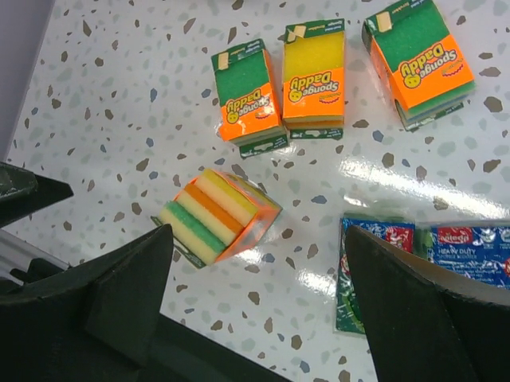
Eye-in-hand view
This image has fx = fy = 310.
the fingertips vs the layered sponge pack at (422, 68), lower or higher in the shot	Lower.
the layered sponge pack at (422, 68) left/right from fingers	Right by 0.174 m.
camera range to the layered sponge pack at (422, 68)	0.332 m.
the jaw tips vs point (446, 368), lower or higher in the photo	Higher.
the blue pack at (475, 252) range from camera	0.290 m.
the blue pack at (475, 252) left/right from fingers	Right by 0.201 m.
